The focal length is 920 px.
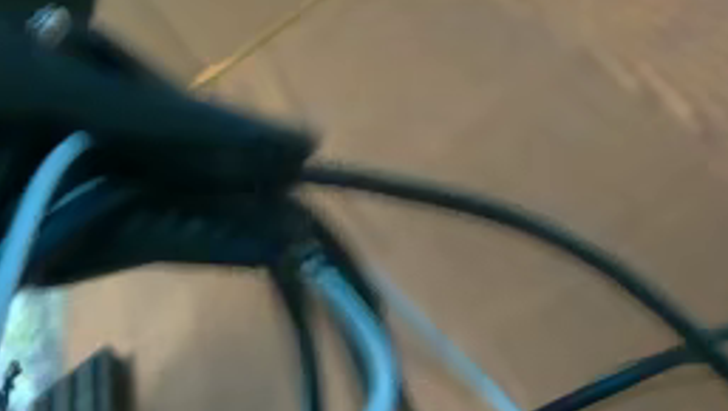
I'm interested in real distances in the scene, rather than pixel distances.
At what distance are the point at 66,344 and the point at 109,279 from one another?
0.06m

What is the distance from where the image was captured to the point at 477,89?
0.67 m

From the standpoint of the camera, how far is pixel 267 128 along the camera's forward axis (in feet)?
0.40

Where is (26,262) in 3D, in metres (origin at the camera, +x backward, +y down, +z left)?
(-0.119, 0.007, 0.044)

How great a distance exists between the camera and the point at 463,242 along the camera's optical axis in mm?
557

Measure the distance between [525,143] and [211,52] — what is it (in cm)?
46.8

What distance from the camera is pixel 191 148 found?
4.73 inches

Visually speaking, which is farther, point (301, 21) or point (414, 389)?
point (301, 21)

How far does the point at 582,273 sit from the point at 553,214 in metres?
0.05

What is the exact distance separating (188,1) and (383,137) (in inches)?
13.42

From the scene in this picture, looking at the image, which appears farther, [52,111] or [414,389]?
[414,389]

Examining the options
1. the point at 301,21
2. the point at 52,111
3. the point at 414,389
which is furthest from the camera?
the point at 301,21

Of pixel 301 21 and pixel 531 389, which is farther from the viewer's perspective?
pixel 301 21

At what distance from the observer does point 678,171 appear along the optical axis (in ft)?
1.64

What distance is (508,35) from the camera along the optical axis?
27.43 inches

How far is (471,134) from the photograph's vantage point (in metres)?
0.63

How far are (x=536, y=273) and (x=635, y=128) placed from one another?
11.1 centimetres

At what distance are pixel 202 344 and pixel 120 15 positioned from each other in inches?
16.63

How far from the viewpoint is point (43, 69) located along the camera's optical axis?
0.399ft

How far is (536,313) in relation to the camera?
1.595 feet

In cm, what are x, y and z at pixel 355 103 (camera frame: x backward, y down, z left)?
(-75.6, -8.5, 0.8)

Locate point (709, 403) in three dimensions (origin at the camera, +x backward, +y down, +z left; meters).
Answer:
(-0.397, 0.082, -0.144)

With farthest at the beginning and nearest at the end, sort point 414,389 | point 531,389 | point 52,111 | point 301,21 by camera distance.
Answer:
1. point 301,21
2. point 414,389
3. point 531,389
4. point 52,111
